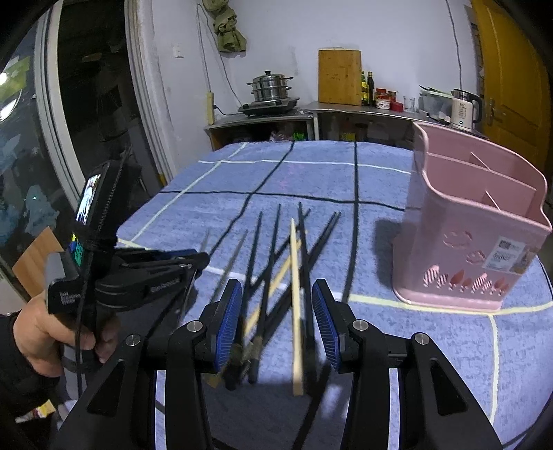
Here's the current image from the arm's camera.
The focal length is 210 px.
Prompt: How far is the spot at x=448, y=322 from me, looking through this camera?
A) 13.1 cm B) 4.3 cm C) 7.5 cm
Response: A

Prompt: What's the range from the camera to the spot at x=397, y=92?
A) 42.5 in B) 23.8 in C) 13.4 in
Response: A

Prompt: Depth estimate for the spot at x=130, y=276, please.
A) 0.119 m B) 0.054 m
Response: A

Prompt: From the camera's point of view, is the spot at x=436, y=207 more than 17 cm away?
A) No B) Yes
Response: A

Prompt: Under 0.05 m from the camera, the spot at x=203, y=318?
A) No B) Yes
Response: A

